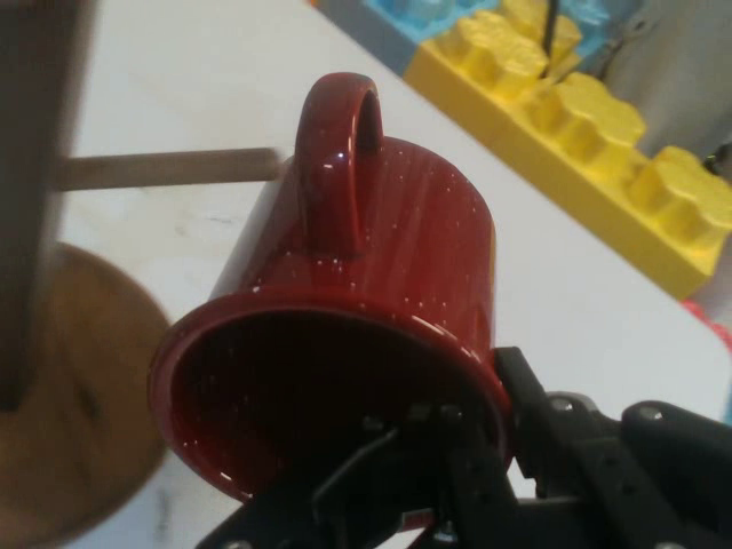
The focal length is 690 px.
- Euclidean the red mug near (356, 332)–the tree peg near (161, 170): 7.5 cm
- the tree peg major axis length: 6.0 cm
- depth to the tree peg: 19.9 cm
